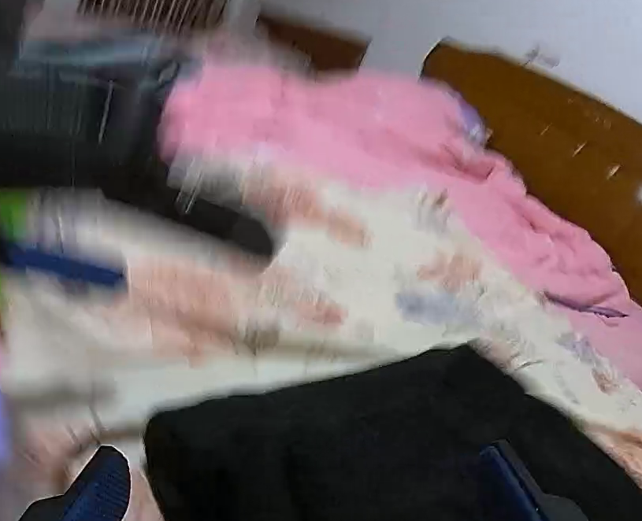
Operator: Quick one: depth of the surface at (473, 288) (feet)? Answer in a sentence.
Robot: The depth is 1.9 ft.
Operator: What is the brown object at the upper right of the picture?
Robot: It is a wooden headboard.
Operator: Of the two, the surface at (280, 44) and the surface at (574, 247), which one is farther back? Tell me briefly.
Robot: The surface at (280, 44), by depth.
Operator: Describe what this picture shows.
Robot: A blurry view of a bed with a floral sheet, a rumpled pink blanket and a folded black cloth, with dark gripper tips at the bottom edge.
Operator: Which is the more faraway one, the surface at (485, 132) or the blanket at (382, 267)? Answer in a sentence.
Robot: The more distant is the surface at (485, 132).
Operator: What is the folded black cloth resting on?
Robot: The folded black cloth is on the floral sheet of the bed.
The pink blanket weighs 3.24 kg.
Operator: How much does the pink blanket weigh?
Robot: 3.24 kg
